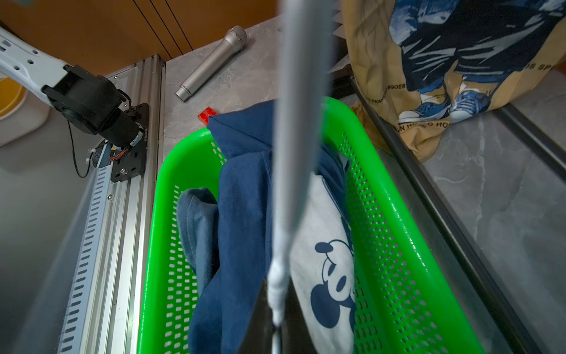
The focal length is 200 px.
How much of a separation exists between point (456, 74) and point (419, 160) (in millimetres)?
119

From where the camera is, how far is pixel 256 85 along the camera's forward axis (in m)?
0.454

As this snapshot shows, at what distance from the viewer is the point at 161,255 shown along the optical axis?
21.5 cm

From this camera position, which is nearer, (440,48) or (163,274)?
(163,274)

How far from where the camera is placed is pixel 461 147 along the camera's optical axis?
11.63 inches

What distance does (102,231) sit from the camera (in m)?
0.363

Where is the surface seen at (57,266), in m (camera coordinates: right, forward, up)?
(-0.393, 0.353, -0.156)

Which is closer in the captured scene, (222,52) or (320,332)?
(320,332)

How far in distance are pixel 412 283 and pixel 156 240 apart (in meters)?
0.257

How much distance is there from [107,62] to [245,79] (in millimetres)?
477

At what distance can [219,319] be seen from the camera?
0.188 meters

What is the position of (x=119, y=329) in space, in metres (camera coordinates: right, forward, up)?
(-0.226, 0.284, -0.210)

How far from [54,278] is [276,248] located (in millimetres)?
500

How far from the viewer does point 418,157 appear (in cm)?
29.1

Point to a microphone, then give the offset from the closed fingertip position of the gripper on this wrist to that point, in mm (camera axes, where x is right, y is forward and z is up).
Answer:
(214, 61), offset (-154, 391, 305)

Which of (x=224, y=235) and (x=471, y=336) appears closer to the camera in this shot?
(x=471, y=336)

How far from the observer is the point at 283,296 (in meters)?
0.069

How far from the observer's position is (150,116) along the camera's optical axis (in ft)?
1.591
